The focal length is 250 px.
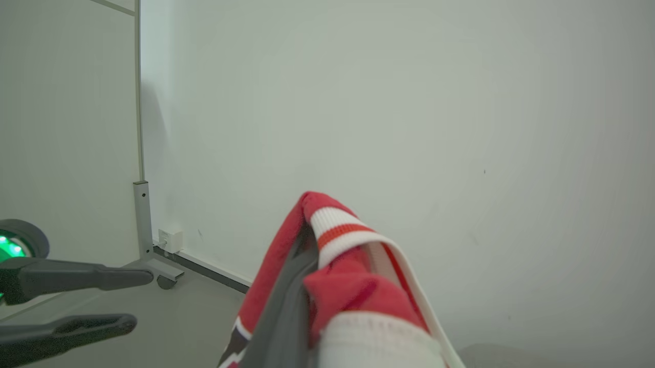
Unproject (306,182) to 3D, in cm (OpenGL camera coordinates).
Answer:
(-5.9, 6.3, -74.1)

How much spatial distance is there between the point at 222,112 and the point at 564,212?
0.947 m

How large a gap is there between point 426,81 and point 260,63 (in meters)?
0.463

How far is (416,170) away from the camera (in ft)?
2.007

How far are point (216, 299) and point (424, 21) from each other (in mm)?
1036

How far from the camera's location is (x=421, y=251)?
64.9 centimetres

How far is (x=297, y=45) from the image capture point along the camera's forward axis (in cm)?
66.0

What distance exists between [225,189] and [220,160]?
0.100 metres

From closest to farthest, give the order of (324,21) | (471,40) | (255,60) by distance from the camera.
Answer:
(471,40), (324,21), (255,60)

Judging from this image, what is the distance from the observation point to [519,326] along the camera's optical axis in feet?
1.941

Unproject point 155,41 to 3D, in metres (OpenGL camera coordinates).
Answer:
(-0.608, 0.577, -0.857)

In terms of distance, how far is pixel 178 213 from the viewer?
1.011 meters

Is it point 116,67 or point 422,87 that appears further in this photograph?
point 116,67

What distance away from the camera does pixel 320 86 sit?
26.05 inches

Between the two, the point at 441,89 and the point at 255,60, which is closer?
the point at 441,89

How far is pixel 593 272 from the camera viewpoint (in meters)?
0.506

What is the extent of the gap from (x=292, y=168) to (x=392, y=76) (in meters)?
0.361

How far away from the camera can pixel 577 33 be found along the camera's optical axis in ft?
1.418

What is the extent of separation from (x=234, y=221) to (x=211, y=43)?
582mm

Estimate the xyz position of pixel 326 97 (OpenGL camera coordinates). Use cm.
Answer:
(-0.1, 28.1, -66.2)

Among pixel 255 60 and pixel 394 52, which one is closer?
pixel 394 52

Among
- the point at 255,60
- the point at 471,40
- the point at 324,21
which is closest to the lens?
the point at 471,40

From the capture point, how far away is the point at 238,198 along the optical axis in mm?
864
